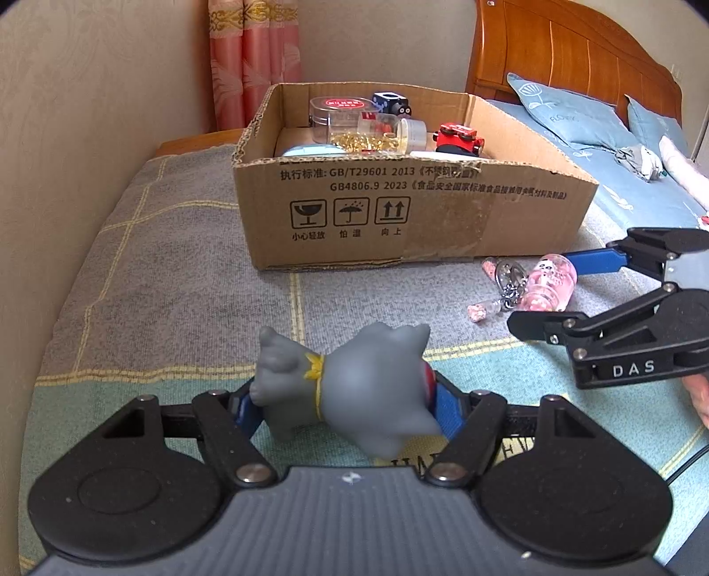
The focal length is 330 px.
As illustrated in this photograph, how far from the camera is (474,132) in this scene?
1.030 ft

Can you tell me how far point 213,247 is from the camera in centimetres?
21.8

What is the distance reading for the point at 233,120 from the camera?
601 mm

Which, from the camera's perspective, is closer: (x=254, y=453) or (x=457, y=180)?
(x=254, y=453)

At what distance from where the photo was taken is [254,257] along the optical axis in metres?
0.198

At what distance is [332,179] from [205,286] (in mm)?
104

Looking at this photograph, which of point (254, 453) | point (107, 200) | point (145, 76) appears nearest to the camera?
point (254, 453)

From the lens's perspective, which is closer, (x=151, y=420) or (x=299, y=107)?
(x=151, y=420)

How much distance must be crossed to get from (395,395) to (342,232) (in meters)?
0.110

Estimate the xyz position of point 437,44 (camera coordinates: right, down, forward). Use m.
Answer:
(0.361, -1.054, 1.039)

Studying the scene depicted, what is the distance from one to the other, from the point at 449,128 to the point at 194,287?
0.286 m

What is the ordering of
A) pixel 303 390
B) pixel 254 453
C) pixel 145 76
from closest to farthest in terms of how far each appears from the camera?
pixel 254 453
pixel 303 390
pixel 145 76

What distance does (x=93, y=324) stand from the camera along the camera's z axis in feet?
0.560

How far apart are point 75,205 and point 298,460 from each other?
27.3 centimetres

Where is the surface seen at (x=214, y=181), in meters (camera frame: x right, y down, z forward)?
(-0.128, -0.109, 0.278)

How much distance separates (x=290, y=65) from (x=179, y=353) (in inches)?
39.00

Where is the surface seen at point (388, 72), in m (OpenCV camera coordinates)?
(0.157, -0.931, 1.127)

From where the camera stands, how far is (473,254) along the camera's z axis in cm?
22.2

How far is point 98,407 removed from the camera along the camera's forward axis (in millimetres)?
137

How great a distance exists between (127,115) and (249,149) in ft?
0.845

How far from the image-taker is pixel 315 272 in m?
0.212

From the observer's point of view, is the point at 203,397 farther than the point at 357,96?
No

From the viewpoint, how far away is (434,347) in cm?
18.0
